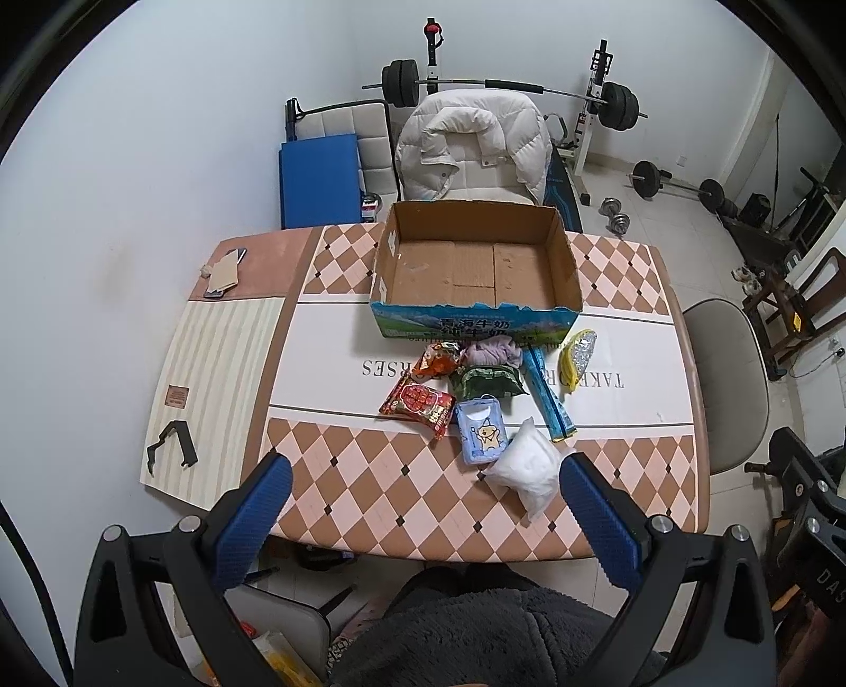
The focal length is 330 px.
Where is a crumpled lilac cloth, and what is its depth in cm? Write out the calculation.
Position in the image: (494, 351)
Edges: (463, 350), (522, 353)
Apparent size = √((522 - 463)² + (353 - 350)²) = 59 px
True size ≈ 9.3 cm
Distance from the camera = focal length × true size / apparent size = 330 × 9.3 / 59 = 52.0 cm
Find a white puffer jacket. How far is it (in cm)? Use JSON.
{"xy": [472, 150], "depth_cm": 100.0}
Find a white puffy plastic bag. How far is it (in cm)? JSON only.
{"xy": [529, 470], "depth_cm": 39.9}
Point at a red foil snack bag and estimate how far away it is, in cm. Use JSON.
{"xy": [420, 402], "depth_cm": 47.6}
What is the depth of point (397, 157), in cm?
102.0
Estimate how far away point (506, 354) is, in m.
0.49
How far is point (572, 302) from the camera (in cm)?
47.8
